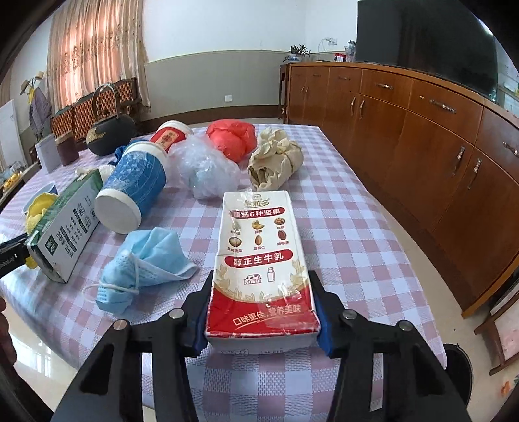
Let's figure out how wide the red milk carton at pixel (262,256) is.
49 mm
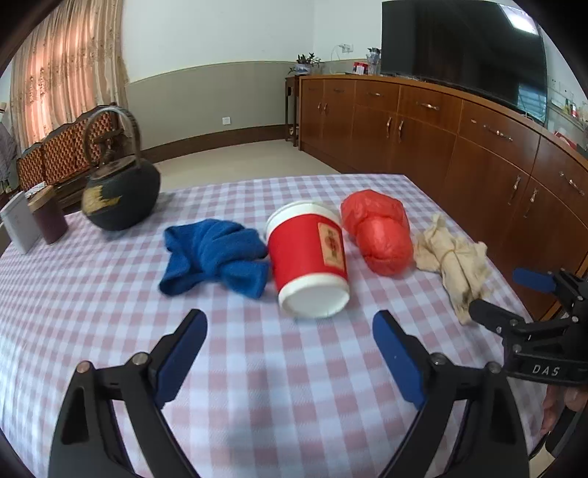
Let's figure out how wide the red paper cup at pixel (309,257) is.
59 mm
